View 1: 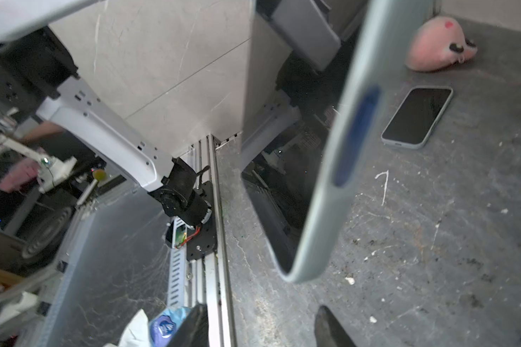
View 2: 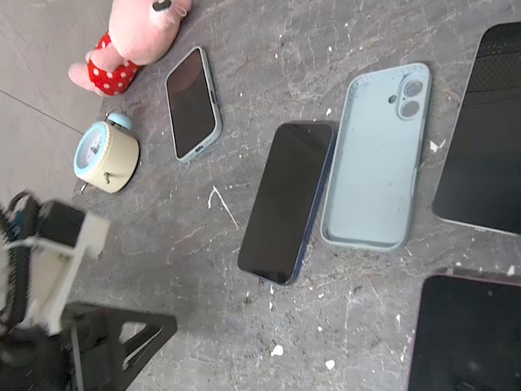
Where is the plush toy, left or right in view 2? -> left
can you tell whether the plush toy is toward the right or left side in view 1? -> right
